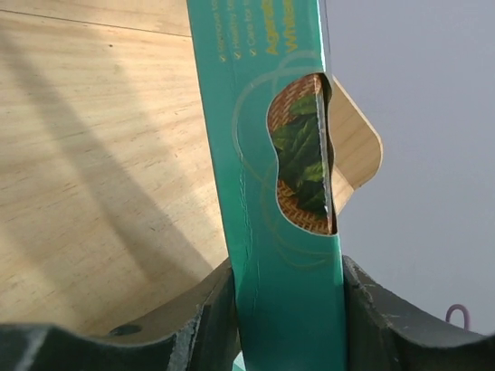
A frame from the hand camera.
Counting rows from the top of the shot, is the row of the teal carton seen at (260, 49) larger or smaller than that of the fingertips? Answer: Smaller
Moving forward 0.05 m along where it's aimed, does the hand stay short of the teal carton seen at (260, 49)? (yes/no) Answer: No
